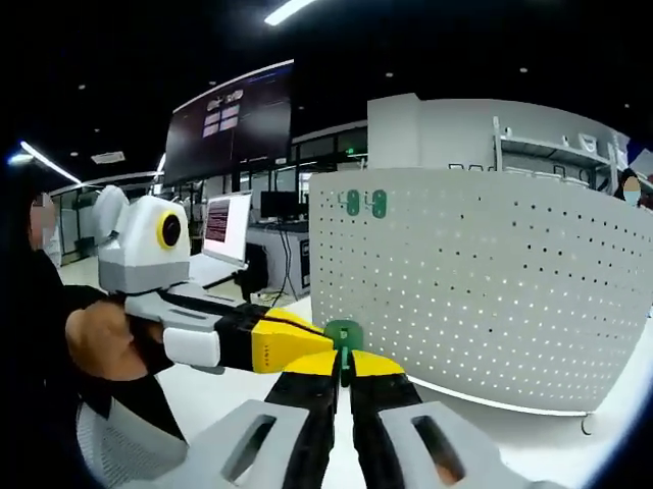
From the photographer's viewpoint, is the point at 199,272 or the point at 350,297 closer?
the point at 350,297

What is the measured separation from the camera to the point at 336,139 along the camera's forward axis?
12.307 feet

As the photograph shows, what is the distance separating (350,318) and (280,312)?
29.9cm

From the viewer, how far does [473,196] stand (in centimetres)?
23.8

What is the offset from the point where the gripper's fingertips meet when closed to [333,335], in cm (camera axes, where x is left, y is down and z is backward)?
(1.5, -0.2, 0.2)

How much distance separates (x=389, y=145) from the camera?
8.496ft

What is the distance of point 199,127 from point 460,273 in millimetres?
857

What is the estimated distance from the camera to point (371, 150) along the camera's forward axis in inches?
108.13

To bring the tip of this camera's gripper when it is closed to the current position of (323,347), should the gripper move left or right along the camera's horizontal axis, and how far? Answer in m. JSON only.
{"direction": "left", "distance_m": 0.020}

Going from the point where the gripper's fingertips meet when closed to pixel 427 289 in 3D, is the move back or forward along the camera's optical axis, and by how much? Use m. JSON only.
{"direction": "forward", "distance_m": 0.177}

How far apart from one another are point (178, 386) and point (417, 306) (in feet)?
1.560

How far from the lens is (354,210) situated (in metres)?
0.366

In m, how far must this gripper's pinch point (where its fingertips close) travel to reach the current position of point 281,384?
0.069

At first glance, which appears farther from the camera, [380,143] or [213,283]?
[380,143]

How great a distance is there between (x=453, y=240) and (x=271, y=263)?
240.1 cm

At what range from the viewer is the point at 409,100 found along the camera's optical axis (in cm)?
229.5

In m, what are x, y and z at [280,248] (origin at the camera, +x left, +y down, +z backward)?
(0.656, -0.019, -2.341)

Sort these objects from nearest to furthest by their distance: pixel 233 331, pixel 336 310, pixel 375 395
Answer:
1. pixel 375 395
2. pixel 233 331
3. pixel 336 310

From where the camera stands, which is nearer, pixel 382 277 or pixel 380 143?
pixel 382 277

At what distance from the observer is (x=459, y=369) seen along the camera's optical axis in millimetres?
278

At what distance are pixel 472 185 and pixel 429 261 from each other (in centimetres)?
12.6

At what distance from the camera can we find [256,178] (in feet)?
16.299

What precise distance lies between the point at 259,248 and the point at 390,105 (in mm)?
2595

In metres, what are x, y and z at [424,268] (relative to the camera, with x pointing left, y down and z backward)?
(-0.127, 0.028, -0.302)

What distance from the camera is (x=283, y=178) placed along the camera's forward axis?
4.723 m

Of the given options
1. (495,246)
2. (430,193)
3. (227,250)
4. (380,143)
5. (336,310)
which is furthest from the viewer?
(380,143)

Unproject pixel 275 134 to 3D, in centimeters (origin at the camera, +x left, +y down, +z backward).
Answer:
(17.0, -31.0, -50.5)
